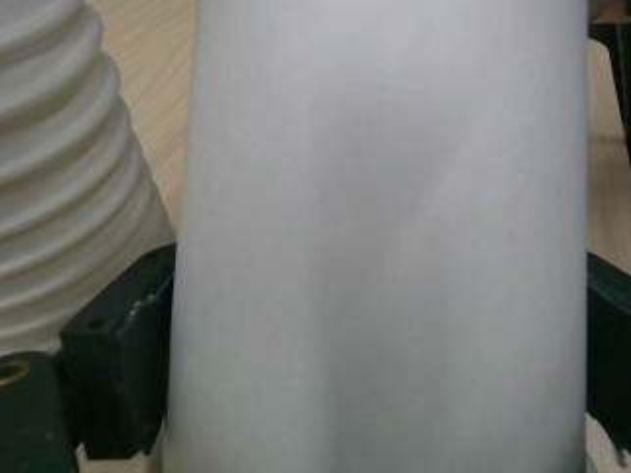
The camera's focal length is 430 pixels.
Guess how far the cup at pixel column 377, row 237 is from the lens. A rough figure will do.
54 mm
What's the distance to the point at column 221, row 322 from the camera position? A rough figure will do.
62 mm
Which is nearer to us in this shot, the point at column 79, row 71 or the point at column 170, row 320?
the point at column 170, row 320
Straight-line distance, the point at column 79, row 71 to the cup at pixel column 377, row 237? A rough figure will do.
91 mm
